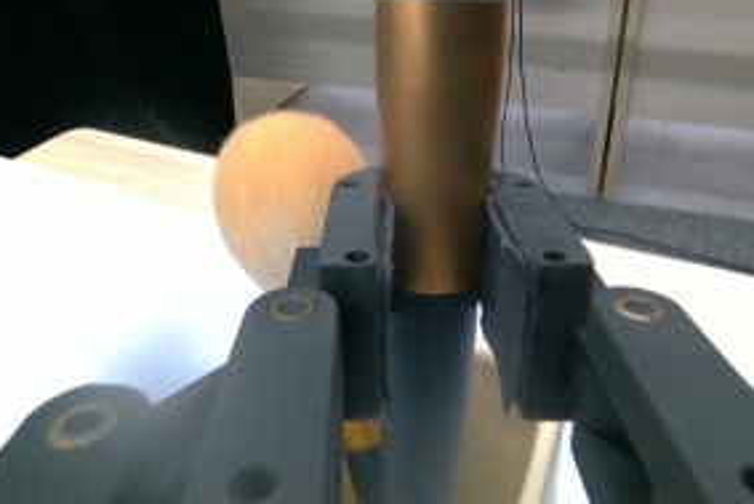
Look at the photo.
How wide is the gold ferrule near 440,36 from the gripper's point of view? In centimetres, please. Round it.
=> 2 centimetres
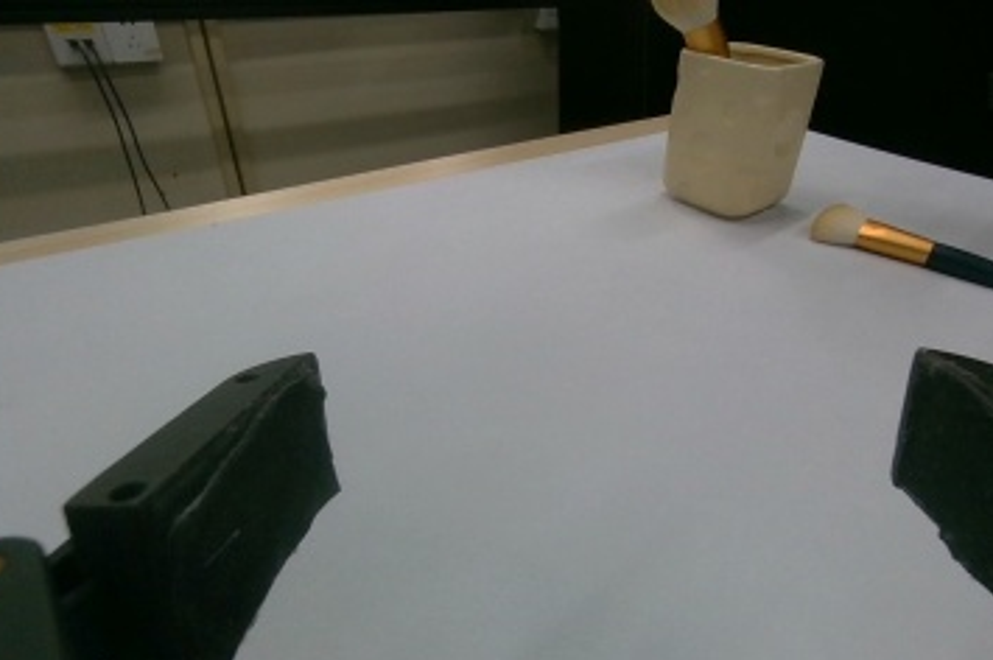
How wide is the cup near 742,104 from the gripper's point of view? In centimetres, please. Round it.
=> 10 centimetres
